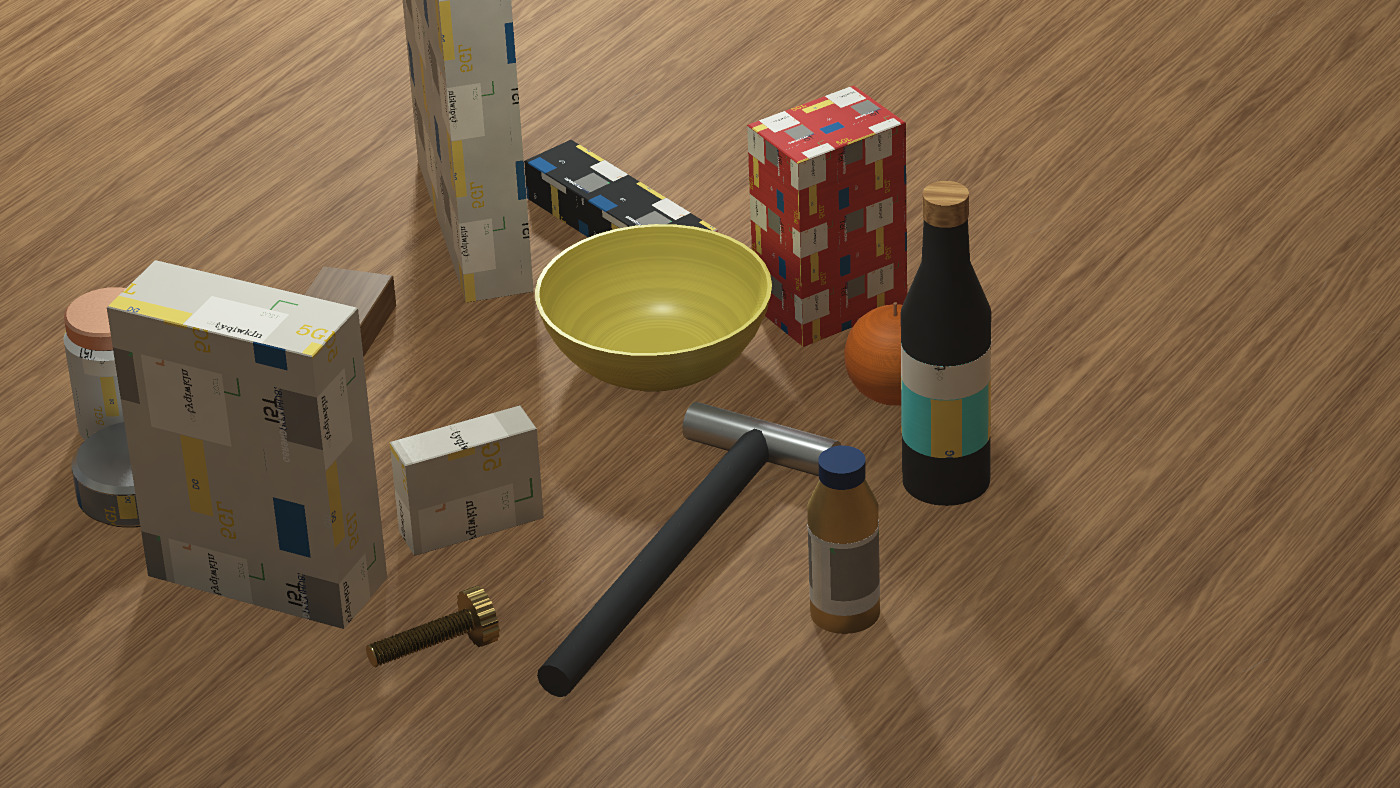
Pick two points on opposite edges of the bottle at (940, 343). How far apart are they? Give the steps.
Physical size: about 5.9 cm
Edge pixels: (901, 343), (990, 343)
Apparent size = 990 - 901 = 89 px
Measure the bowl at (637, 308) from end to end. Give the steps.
Physical size: about 16.2 cm
Edge pixels: (538, 308), (766, 308)
Apparent size = 766 - 538 = 228 px
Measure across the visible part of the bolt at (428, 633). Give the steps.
Physical size: about 8.6 cm
Edge pixels: (368, 656), (494, 610)
Apparent size = sqrt((494 - 368)^2 + (656 - 610)^2) = 134 px
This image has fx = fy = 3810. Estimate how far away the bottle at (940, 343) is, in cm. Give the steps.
Depth = focal length * physical size / apparent size = 3810 * 5.9 / 89 = 252.6 cm
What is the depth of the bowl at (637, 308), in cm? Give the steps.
Depth = focal length * physical size / apparent size = 3810 * 16.2 / 228 = 270.7 cm
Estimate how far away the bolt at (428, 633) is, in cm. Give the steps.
Depth = focal length * physical size / apparent size = 3810 * 8.6 / 134 = 244.5 cm
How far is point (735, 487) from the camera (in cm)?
257.9
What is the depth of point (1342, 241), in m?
2.829
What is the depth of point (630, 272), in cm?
277.4
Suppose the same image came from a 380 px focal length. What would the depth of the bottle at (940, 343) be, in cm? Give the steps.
Depth = focal length * physical size / apparent size = 380 * 5.9 / 89 = 25.2 cm
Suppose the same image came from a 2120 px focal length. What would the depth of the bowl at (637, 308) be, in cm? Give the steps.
Depth = focal length * physical size / apparent size = 2120 * 16.2 / 228 = 150.6 cm
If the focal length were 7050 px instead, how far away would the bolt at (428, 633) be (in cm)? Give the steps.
Depth = focal length * physical size / apparent size = 7050 * 8.6 / 134 = 452.5 cm
